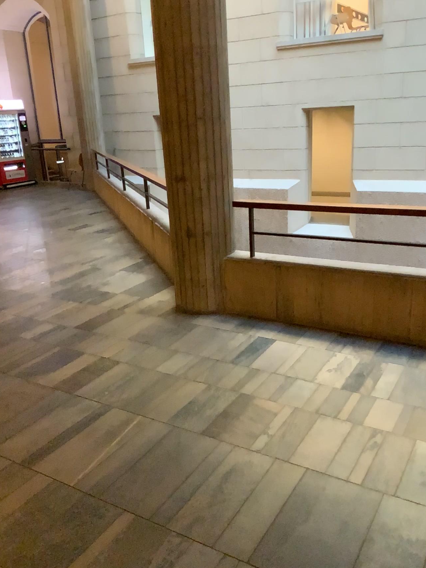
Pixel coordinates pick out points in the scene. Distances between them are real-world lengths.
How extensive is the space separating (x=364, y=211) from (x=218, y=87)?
1437 millimetres

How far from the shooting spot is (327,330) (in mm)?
3898

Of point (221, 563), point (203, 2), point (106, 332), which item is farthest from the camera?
point (106, 332)

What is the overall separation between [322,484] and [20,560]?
1264 millimetres

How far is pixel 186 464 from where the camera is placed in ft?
8.24

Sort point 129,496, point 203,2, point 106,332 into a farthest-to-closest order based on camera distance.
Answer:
point 106,332 > point 203,2 > point 129,496

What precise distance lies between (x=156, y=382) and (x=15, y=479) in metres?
1.05

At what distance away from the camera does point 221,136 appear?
4.02m

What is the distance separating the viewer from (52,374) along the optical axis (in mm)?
3432

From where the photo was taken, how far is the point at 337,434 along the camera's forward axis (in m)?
2.66

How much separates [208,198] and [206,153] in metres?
0.34

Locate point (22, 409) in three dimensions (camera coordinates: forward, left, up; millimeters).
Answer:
(3042, 1093, -722)

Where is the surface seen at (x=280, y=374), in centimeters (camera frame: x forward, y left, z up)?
(330, -42, -57)

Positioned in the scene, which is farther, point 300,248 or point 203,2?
point 300,248

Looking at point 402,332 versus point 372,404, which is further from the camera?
point 402,332

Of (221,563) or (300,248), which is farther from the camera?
(300,248)

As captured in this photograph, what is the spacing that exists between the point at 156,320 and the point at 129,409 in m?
1.31

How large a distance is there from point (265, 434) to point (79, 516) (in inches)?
38.6

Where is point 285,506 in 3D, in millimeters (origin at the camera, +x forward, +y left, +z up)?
(2206, -304, -929)

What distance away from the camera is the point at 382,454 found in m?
2.48

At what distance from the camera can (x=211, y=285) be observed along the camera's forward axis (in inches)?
168

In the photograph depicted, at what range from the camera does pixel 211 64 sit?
3810 mm

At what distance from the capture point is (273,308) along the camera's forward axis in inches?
161
